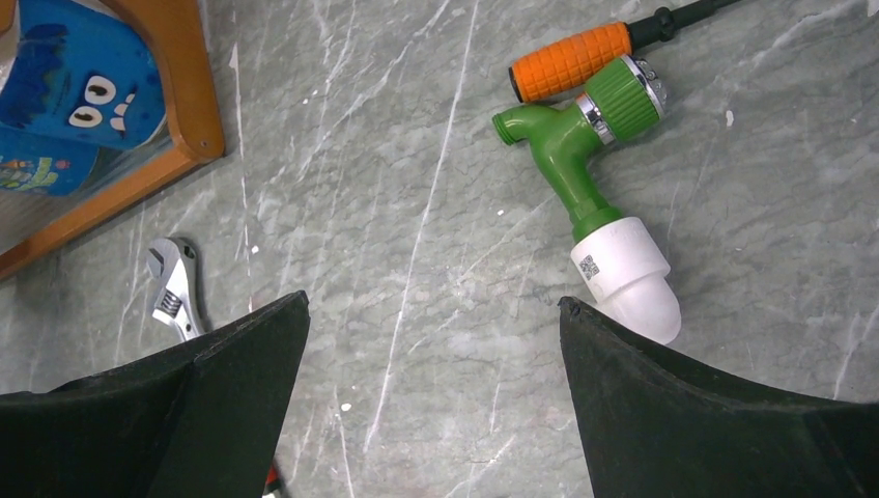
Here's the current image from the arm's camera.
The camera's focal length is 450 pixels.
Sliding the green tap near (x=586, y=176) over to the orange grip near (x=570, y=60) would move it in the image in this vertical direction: up.
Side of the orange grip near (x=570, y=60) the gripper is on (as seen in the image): left
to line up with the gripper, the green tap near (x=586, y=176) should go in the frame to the left.
